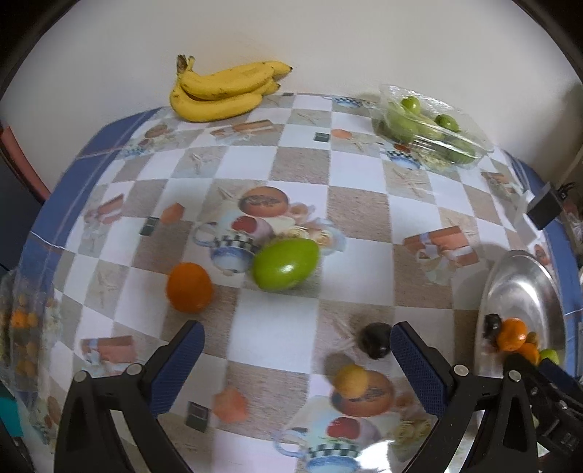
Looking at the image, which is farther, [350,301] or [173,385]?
[350,301]

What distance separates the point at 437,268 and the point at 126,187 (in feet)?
1.30

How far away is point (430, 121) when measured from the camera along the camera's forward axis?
0.821 ft

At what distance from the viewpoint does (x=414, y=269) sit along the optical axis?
0.19 meters

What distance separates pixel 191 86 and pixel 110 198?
0.709ft

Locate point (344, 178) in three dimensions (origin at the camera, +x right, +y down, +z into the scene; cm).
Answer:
(5.3, -8.5, 23.2)

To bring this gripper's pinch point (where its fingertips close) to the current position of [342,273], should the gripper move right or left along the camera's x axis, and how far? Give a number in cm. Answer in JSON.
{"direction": "right", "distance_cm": 4.0}

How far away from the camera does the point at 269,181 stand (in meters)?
0.23

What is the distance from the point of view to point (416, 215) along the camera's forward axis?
0.695ft

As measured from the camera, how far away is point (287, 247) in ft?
0.54

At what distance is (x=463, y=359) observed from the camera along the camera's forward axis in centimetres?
14.7

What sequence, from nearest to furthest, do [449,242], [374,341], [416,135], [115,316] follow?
1. [374,341]
2. [115,316]
3. [449,242]
4. [416,135]

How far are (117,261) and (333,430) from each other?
0.27 meters

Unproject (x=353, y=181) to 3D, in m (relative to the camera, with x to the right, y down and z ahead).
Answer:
(0.063, -0.081, 0.230)

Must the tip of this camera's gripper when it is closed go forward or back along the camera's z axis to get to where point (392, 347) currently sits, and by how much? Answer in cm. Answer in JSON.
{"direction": "back", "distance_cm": 2.8}

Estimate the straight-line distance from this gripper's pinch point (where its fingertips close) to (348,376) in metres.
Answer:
0.06

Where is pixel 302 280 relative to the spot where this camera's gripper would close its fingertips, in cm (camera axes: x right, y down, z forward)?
(0.6, -1.6, 3.8)

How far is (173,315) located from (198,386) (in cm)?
6.5

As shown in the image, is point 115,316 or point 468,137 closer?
point 115,316

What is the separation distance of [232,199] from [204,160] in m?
0.09

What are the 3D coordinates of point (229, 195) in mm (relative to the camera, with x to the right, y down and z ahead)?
(-70, -65, 224)

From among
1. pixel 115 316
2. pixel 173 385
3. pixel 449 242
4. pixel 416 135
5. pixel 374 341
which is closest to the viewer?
pixel 173 385

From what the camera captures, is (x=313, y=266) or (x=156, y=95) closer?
(x=313, y=266)

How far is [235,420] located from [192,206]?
8.23 inches

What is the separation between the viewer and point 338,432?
12.8cm

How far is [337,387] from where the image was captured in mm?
134

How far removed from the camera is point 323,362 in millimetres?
156
